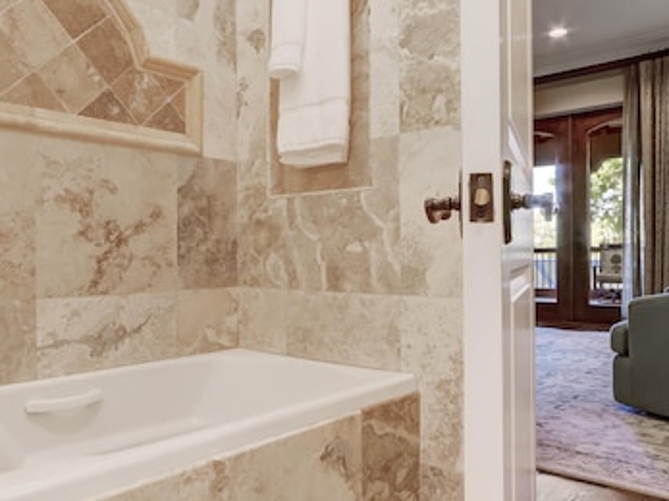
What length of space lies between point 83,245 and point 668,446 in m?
2.57

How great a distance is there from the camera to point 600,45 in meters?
5.61

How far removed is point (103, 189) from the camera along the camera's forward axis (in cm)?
181

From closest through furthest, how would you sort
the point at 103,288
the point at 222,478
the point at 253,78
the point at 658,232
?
the point at 222,478
the point at 103,288
the point at 253,78
the point at 658,232

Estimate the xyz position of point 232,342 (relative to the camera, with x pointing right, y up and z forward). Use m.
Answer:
(-0.42, -0.38, 2.22)

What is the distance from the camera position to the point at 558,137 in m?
6.29

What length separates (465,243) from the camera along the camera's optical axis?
2.61ft

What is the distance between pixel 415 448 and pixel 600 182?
5324 mm

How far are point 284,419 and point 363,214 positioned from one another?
0.84 metres

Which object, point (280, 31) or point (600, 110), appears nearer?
point (280, 31)

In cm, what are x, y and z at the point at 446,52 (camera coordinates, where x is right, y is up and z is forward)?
(33, 59, 168)

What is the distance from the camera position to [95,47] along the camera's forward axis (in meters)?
1.81

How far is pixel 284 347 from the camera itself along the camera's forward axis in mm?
2075

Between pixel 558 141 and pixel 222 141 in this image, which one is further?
pixel 558 141

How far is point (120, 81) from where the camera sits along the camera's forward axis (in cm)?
188

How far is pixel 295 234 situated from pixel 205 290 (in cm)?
42

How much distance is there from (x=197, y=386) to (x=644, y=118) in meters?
5.28

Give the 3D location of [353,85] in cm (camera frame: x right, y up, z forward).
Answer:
(6, 56, 192)

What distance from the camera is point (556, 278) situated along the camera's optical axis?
20.5 ft

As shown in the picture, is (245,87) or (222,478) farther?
(245,87)

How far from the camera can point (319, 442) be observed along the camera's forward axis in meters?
1.29

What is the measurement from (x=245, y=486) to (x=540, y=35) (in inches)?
208

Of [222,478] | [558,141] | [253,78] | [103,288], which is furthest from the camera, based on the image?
[558,141]
